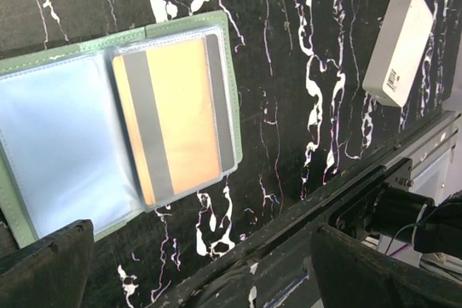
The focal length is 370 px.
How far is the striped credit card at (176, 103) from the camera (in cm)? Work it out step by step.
Physical size: about 8.9 cm
Opposite edges: (162, 42), (196, 189)
Apparent size = sqrt((196 - 162)^2 + (189 - 42)^2) = 151 px
Distance from the camera = focal length * physical size / apparent size = 370 * 8.9 / 151 = 21.8 cm
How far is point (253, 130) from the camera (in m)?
0.288
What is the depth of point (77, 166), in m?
0.187
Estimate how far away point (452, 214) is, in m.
0.392
